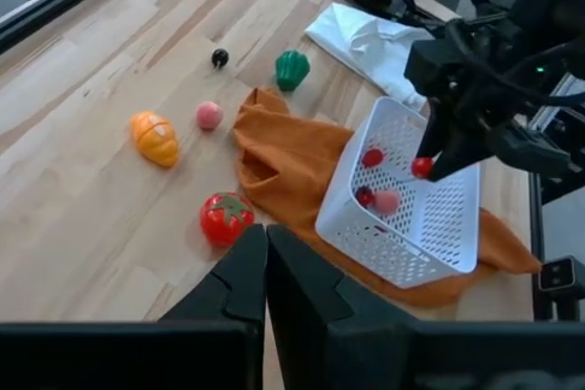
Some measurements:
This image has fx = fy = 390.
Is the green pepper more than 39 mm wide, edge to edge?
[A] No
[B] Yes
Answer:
[B]
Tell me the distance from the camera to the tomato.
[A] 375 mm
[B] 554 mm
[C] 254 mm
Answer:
[A]
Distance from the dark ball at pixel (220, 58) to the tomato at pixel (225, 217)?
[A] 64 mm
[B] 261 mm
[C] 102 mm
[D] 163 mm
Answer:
[B]
